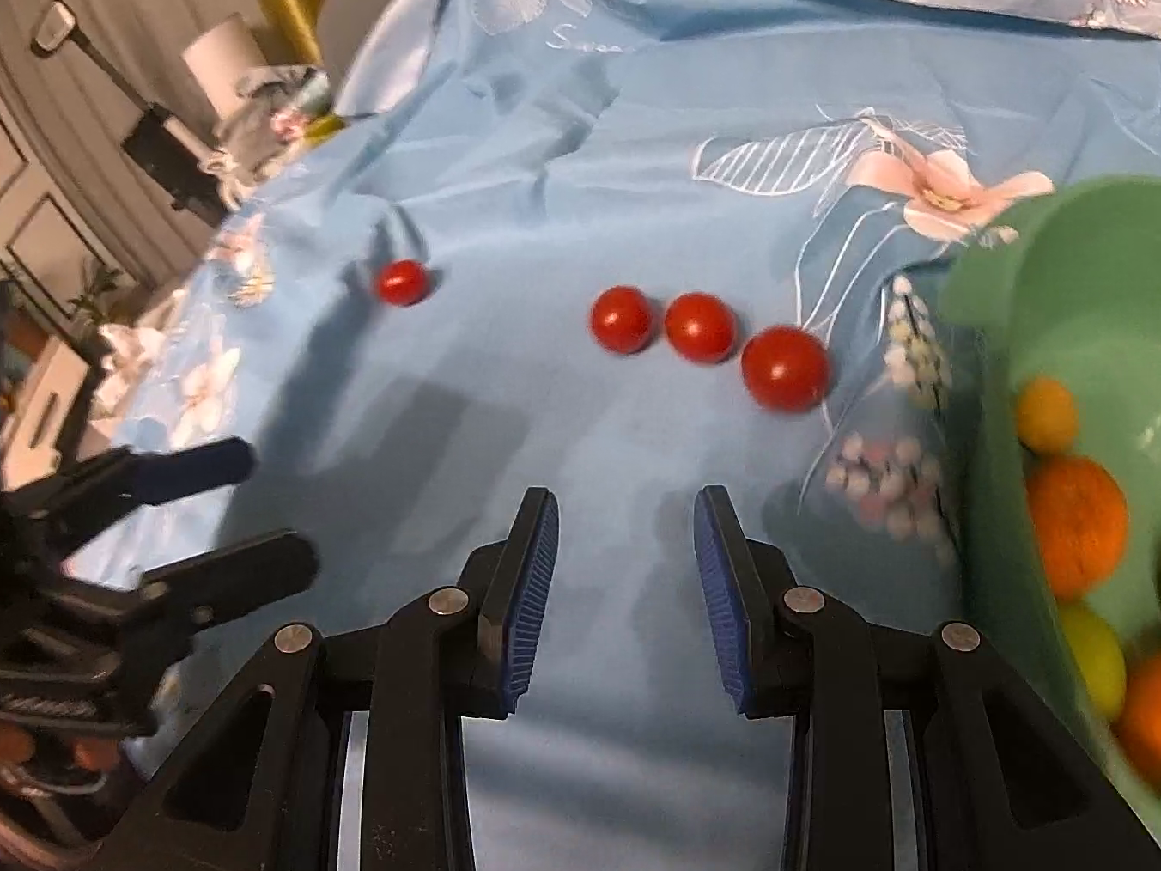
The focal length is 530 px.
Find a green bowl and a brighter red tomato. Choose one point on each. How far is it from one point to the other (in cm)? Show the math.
Green bowl: pixel (1078, 258), depth: about 12.5 cm
Brighter red tomato: pixel (783, 360), depth: about 17.5 cm
Difference across the image: about 10.0 cm
Depth difference = 17.5 - 12.5 = 5.0 cm
Total distance = sqrt(difference across the image^2 + depth difference^2) = sqrt(10.0^2 + 5.0^2) = 11.2 cm
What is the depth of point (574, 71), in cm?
38.8
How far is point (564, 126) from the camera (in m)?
0.322
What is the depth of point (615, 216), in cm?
26.8
